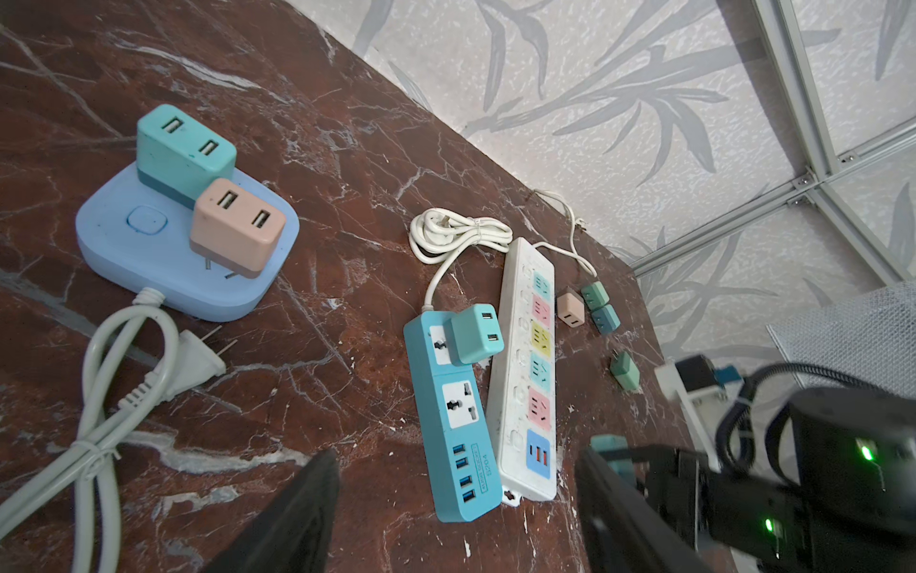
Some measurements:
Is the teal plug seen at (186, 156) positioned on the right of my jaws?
no
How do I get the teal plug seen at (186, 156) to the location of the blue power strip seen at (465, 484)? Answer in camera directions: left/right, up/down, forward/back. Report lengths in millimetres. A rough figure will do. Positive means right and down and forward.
(156, 214, 79)
